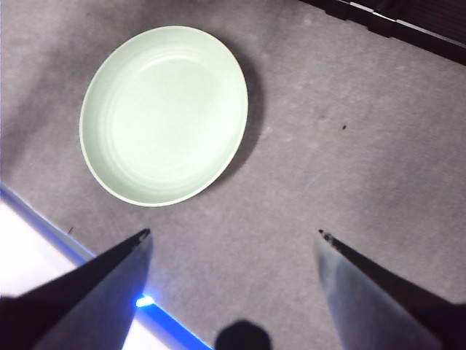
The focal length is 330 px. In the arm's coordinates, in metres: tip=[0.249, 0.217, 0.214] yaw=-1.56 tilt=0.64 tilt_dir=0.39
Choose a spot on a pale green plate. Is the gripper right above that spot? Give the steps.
Pale green plate: at (164, 112)
Going straight down, the gripper lands at: (290, 243)
Gap right in the picture ≈ -0.140 m
Gap up in the picture ≈ 0.146 m
Picture right, in the arm's axes = (cos(yaw), sin(yaw)) = (cos(-1.56), sin(-1.56)) = (0.011, -1.000)
Picture up, in the arm's axes = (-sin(yaw), cos(yaw)) = (1.000, 0.011)
Move = gap right × picture right + gap up × picture up = -0.140 × (0.011, -1.000) + 0.146 × (1.000, 0.011) = (0.144, 0.142) m
New position = tip + move = (0.249, 0.217) + (0.144, 0.142) = (0.393, 0.359) m
Length of the move = √(0.144² + 0.142²) = 0.202 m
Lined up (within 0.02 m)? 0.202 ≥ 0.02, so no
